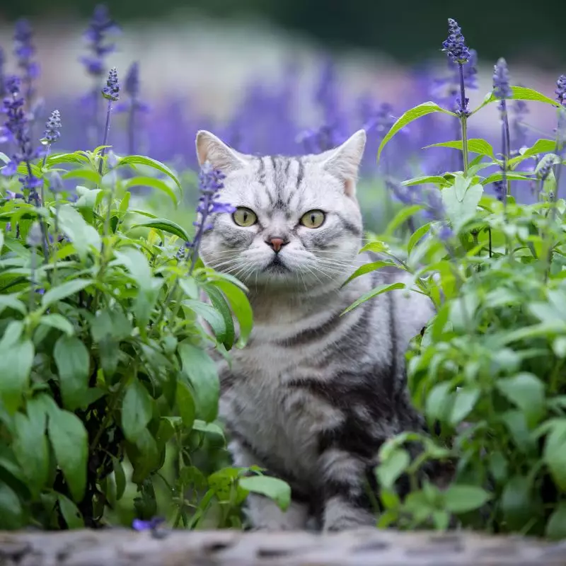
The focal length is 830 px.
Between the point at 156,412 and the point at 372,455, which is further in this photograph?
the point at 372,455

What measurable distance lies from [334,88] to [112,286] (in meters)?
3.61

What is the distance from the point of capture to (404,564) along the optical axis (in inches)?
64.3

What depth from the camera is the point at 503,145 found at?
93.0 inches

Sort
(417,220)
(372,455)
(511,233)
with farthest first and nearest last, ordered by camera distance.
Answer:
1. (417,220)
2. (372,455)
3. (511,233)

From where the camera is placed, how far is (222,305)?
91.4 inches

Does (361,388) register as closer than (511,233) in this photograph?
No

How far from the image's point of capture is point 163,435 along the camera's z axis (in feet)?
7.47

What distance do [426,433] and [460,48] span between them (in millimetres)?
1276

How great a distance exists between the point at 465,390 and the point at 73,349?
2.98 feet

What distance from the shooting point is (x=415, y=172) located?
13.1ft

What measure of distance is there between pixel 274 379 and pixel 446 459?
2.09 ft

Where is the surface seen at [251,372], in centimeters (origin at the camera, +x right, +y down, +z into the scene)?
(-11, 31, 285)

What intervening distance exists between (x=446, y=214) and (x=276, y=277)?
0.81m

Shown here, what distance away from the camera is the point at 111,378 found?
217cm

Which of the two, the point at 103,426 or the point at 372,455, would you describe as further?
the point at 372,455

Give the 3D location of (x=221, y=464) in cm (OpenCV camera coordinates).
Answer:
(-26, 75, 341)

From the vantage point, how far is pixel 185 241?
106 inches

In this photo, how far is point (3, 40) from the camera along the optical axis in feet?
31.6

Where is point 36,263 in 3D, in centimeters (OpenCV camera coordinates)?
(-63, -5, 211)

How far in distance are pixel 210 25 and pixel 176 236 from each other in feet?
30.0

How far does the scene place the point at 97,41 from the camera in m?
3.84

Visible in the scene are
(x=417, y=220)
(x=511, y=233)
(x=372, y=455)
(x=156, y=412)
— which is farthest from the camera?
(x=417, y=220)
